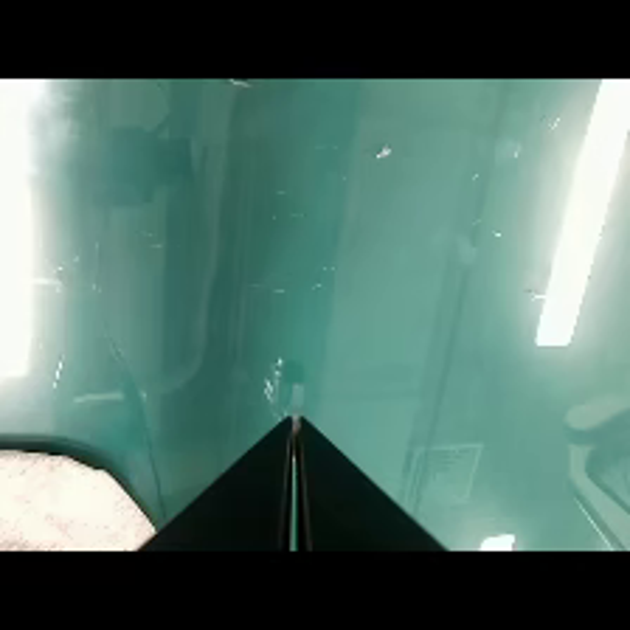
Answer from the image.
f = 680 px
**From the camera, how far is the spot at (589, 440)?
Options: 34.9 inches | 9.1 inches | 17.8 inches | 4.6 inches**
17.8 inches

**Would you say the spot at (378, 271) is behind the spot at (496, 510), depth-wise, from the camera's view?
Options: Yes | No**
No

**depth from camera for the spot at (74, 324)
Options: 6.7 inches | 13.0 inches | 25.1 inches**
13.0 inches

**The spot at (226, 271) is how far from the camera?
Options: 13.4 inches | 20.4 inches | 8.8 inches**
13.4 inches

